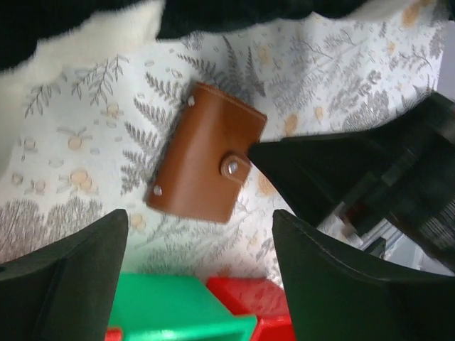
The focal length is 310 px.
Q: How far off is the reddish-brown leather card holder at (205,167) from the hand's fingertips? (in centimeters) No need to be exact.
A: 10
